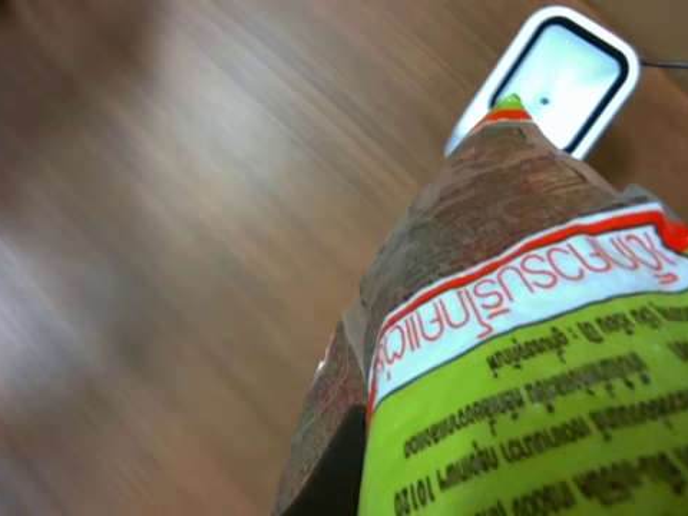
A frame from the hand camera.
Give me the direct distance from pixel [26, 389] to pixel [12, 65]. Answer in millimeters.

about 284 mm

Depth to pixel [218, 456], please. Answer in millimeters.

about 377 mm

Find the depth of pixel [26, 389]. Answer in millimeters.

about 395 mm

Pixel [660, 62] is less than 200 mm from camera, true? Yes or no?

no

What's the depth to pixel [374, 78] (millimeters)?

about 411 mm

